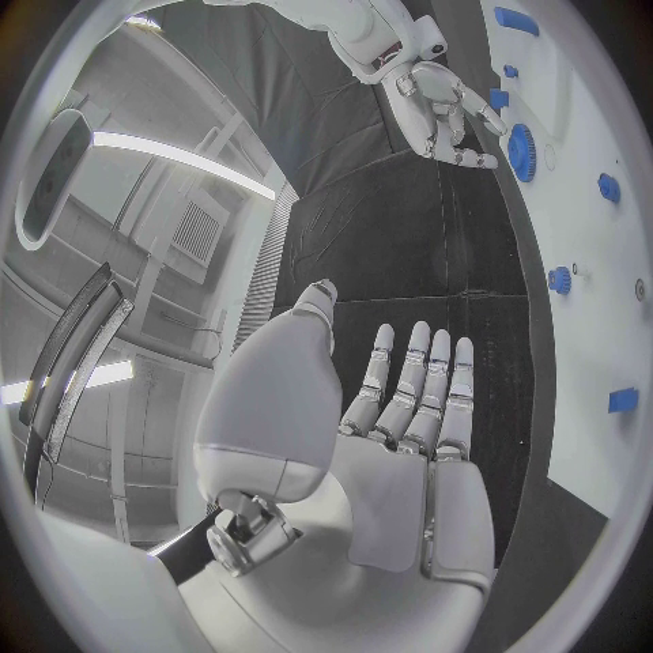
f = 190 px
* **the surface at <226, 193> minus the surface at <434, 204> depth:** 1321 mm
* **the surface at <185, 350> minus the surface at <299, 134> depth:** 613 mm
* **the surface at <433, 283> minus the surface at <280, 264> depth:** -698 mm
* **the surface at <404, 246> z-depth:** 763 mm
